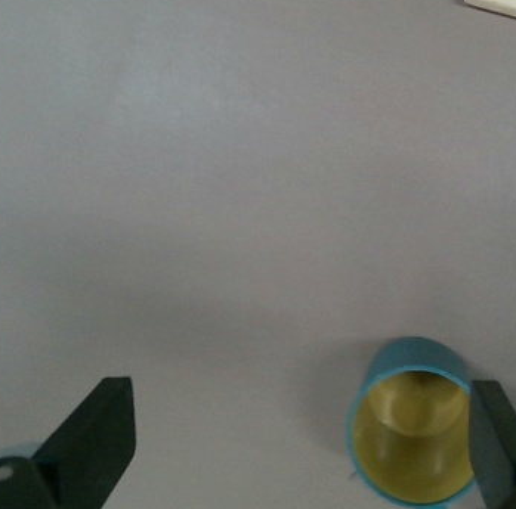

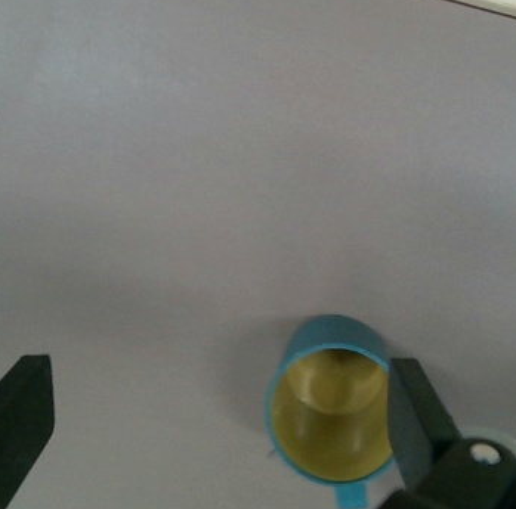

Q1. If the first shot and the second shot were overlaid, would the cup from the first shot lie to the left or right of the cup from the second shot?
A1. right

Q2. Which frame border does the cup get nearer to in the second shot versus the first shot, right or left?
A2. left

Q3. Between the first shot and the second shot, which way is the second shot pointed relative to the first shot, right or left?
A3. right

